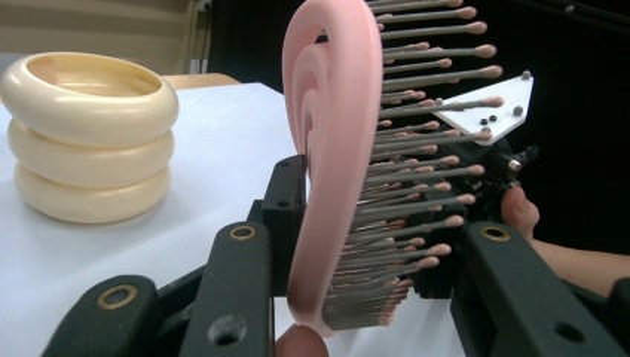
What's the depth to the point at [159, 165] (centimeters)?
Approx. 24.6 cm.
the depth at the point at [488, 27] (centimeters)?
Approx. 100.3 cm.
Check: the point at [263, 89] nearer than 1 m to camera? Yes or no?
Yes.
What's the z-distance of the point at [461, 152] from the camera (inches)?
Approx. 8.4 in.
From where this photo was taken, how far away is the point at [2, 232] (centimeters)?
Approx. 21.1 cm.
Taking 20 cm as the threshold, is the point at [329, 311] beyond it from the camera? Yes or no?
No.
